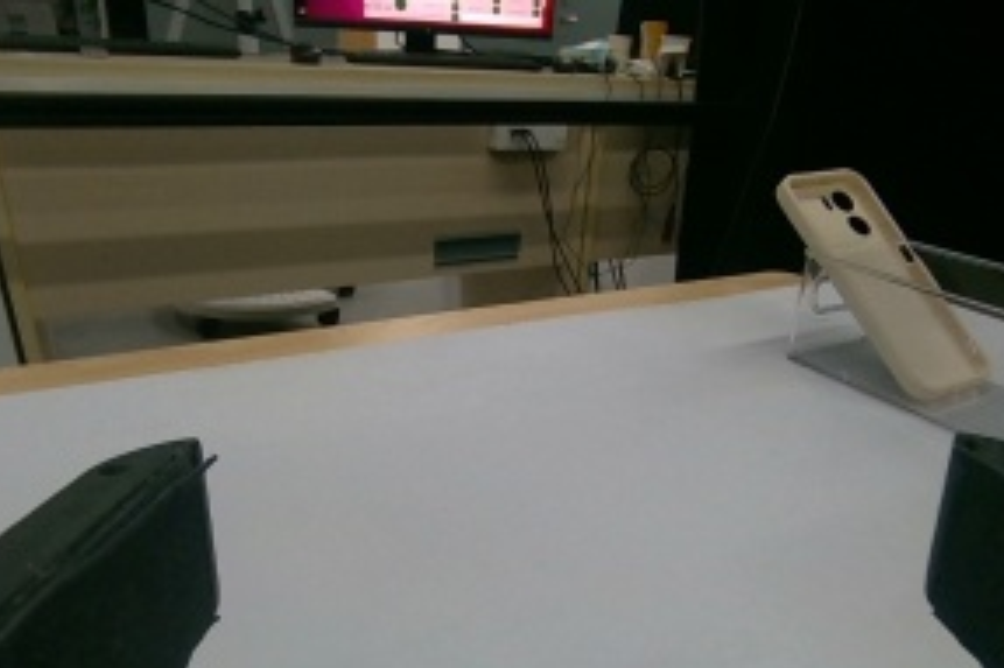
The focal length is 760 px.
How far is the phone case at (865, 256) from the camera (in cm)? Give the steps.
True span ~ 17.1 cm
Endpoints: (808, 171), (959, 394)
Span in the image = sqrt((959 - 808)**2 + (394 - 171)**2) = 269 px
Distance from the camera = focal length * true span / span in the image = 760 * 17.1 / 269 = 48.3 cm
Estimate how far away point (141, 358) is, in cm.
50.3
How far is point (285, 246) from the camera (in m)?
1.49
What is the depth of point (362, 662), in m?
0.24
